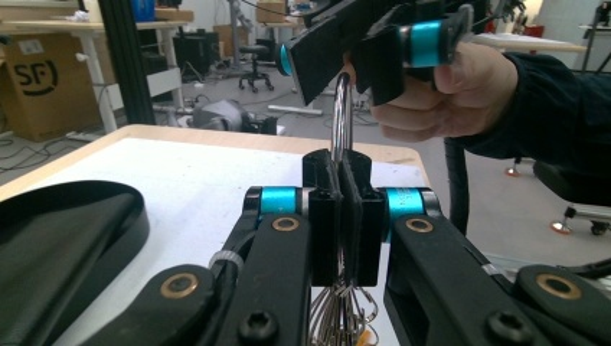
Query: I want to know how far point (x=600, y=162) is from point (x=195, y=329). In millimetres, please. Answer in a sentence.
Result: The straight-line distance between point (x=600, y=162) and point (x=195, y=329) is 337 mm.
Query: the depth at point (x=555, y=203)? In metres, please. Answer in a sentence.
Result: Point (x=555, y=203) sits 1.56 m from the camera.
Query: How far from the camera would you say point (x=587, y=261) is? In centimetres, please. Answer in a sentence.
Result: Looking through the camera, point (x=587, y=261) is about 120 cm away.
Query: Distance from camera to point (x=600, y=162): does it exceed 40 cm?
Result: No.
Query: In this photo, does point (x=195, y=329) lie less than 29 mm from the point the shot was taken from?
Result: No.
